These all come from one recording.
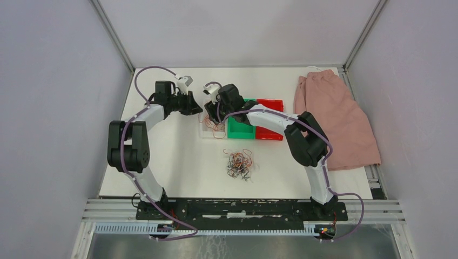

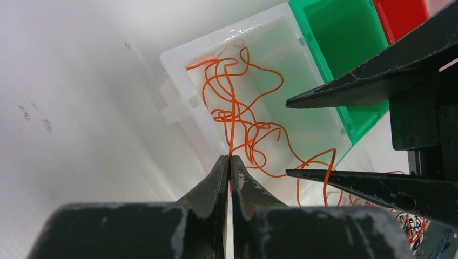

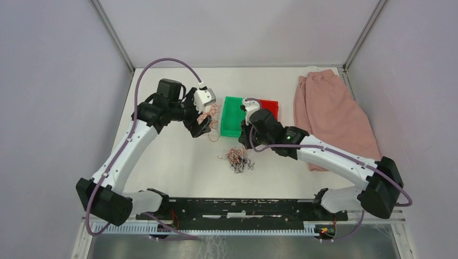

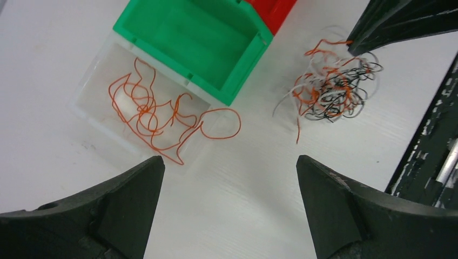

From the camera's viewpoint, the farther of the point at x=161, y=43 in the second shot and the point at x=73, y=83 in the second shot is the point at x=161, y=43 in the second shot.
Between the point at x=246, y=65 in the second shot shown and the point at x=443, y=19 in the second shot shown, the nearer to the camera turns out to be the point at x=443, y=19 in the second shot shown.
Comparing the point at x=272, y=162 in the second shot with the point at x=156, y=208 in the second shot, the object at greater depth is the point at x=272, y=162 in the second shot.
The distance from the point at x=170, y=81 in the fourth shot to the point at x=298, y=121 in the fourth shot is 210 mm.
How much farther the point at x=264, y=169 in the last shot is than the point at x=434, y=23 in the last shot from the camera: 208 mm.
